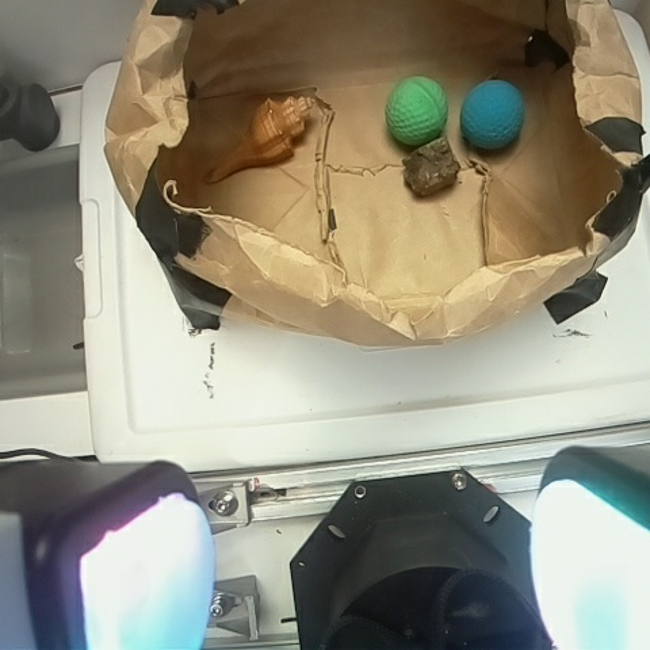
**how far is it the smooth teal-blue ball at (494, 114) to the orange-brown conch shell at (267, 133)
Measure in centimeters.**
roughly 14.5 centimeters

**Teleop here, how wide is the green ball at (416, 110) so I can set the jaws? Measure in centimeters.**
roughly 4.0 centimeters

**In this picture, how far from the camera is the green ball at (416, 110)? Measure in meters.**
roughly 0.278 meters

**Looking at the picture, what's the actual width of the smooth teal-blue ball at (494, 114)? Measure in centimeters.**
roughly 4.1 centimeters

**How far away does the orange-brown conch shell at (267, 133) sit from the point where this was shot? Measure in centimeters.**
roughly 28.0 centimeters

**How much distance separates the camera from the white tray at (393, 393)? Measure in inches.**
roughly 11.8 inches

